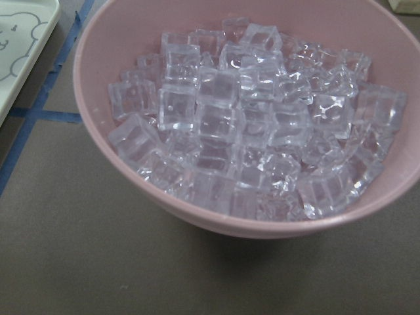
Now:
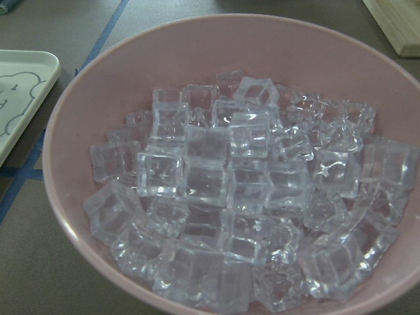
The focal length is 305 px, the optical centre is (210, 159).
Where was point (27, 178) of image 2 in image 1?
[37, 118]
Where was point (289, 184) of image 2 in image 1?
[291, 124]
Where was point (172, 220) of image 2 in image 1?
[187, 153]
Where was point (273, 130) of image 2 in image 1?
[277, 76]
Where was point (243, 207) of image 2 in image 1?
[250, 144]
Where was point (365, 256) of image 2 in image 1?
[354, 185]
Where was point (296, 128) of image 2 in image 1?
[298, 74]
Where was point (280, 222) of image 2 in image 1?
[282, 157]
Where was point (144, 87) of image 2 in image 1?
[153, 30]
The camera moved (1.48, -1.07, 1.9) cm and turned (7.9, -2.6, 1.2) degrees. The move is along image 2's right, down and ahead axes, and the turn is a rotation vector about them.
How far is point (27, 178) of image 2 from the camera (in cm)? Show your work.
Same point in image 1: (37, 118)
Lens distortion: small
With the camera's turn undone = (37, 118) rotated by (-7.9, 2.6, -1.2) degrees = (56, 164)
Shift in x = 56 - 27 = 29 px
Pixels from centre = 56 - 210 = -154 px
Depth = (focal length * move right - pixels from centre * move ahead) / shift = (305 * 1.48 - (-154) * 1.9) / 29 = (451.4 - (-292.6)) / 29 = 744 / 29 = 25.7 cm
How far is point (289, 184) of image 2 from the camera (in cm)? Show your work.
Same point in image 1: (291, 124)
Lens distortion: small
With the camera's turn undone = (291, 124) rotated by (-7.9, 2.6, -1.2) degrees = (305, 164)
Shift in y = 164 - 184 = -20 px
Pixels from centre = 164 - 159 = 5 px
Depth = (focal length * move down - pixels from centre * move ahead) / shift = (305 * (-1.07) - 5 * 1.9) / (-20) = (-326.35 - 9.5) / (-20) = -335.85 / (-20) = 16.8 cm
